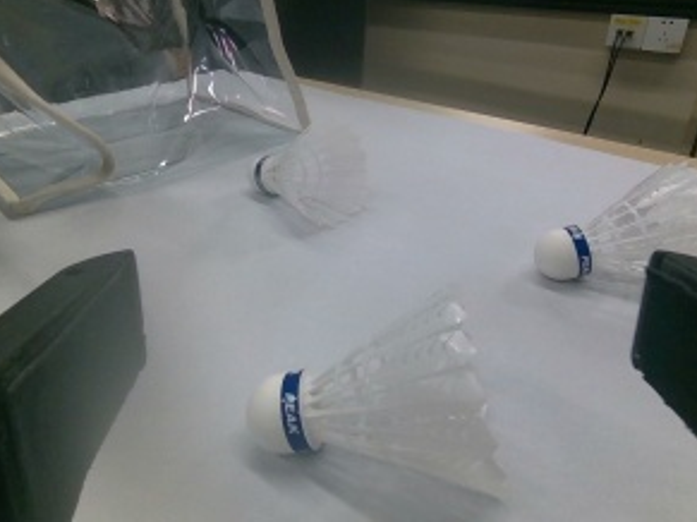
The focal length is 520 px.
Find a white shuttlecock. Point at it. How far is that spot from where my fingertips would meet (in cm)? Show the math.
Where the fingertips would meet: at (380, 273), depth ≈ 11.2 cm
White shuttlecock: at (669, 216), depth ≈ 23.4 cm
Forward = object depth - fingertip depth = 23.4 - 11.2 = 12.2 cm
Right of the fingertips ≈ 14.1 cm
Down from the fingertips ≈ -1.7 cm
Straight-line distance = sqrt(forward^2 + right^2 + down^2) = sqrt(12.2^2 + 14.1^2 + (-1.7)^2) = 18.7 cm
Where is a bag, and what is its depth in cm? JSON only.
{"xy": [17, 10], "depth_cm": 26.9}
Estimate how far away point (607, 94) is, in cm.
137.3
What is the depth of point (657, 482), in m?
0.163
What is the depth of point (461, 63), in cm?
160.3
